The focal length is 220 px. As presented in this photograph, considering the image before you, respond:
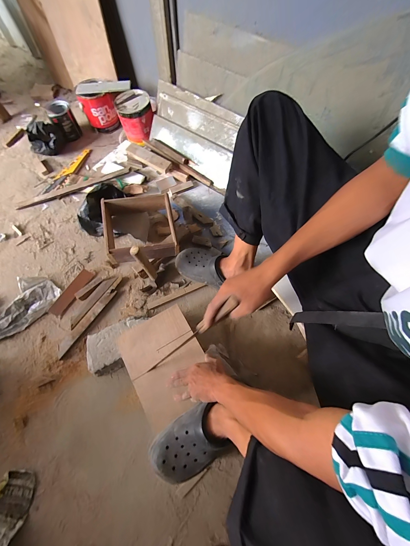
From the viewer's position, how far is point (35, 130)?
0.937 m

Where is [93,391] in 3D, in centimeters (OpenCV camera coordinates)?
(-32.9, 34.8, 64.8)

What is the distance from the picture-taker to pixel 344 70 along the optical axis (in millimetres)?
588

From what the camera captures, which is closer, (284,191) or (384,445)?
(384,445)

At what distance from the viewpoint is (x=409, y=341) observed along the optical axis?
24.7cm

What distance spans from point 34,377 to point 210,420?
0.548 m

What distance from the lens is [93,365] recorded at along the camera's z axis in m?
0.612

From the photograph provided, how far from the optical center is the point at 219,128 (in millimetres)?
852

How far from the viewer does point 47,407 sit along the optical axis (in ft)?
2.073

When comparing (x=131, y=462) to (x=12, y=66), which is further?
(x=12, y=66)

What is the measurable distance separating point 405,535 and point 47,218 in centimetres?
113.6

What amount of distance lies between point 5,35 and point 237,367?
238.2 centimetres

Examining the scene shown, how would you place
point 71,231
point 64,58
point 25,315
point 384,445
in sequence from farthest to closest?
point 64,58
point 71,231
point 25,315
point 384,445

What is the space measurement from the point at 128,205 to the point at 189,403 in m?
0.634

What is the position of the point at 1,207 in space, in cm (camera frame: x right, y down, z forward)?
(-83.0, -26.7, 90.0)

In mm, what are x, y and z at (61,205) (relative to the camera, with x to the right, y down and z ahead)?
(-597, -280, 913)

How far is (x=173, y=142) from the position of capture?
3.075 ft

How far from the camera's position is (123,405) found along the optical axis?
631mm

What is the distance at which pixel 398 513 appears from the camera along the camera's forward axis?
0.495ft

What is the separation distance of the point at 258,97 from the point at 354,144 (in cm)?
39.3

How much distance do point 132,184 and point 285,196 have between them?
2.205 feet

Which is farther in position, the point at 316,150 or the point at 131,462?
the point at 131,462

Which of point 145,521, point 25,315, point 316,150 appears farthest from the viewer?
point 25,315
